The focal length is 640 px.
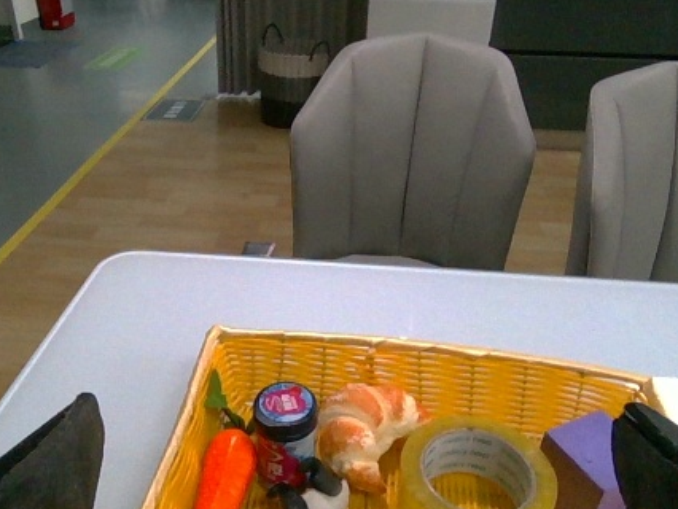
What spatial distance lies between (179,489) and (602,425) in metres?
0.314

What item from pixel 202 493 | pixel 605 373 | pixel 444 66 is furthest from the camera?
pixel 444 66

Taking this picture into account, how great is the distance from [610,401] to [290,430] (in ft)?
0.944

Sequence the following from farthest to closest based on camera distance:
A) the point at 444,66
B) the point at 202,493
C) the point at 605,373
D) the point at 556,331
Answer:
the point at 444,66
the point at 556,331
the point at 605,373
the point at 202,493

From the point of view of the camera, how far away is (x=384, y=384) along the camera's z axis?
55.2cm

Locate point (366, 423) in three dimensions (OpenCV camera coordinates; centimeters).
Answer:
(2.1, 13.0, 48.5)

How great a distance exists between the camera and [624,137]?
1065 millimetres

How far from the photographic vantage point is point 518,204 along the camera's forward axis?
42.21 inches

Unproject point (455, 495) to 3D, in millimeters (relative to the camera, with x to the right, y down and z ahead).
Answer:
(90, 187, 489)

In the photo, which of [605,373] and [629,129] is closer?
[605,373]

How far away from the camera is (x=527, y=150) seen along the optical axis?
1032mm

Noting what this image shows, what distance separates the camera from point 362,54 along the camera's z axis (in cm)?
106.0

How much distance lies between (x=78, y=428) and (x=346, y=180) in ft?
3.436

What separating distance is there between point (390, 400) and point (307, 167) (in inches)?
24.96

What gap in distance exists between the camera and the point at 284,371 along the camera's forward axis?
551mm

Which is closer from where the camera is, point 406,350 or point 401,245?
point 406,350

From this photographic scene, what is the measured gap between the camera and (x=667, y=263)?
114.3 cm

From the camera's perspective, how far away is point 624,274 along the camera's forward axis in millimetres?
1120

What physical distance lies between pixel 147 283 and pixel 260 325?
0.551ft

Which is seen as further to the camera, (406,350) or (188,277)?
(188,277)

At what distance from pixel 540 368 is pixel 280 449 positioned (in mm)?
241

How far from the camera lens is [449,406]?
55.4 cm

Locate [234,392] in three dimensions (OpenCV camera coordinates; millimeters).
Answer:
(-91, 120, 542)
